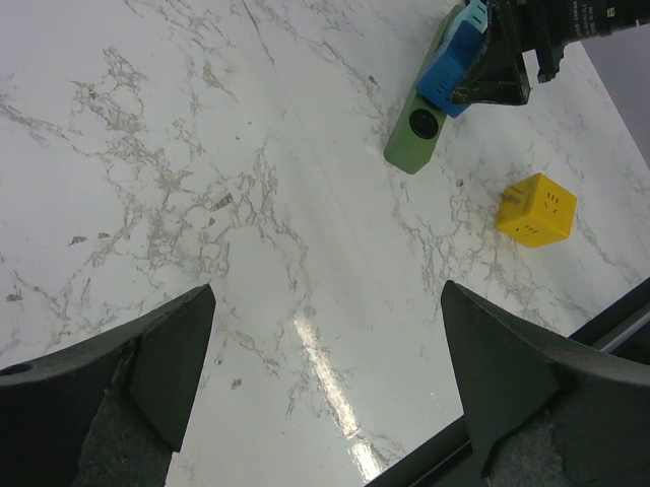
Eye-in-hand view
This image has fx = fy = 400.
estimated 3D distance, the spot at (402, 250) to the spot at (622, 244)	0.353 meters.
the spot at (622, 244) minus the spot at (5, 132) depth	0.219 meters.
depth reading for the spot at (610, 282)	0.532 meters.
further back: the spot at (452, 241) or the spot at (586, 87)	The spot at (586, 87).
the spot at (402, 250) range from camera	0.437 meters.
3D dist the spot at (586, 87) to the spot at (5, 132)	0.742 meters.
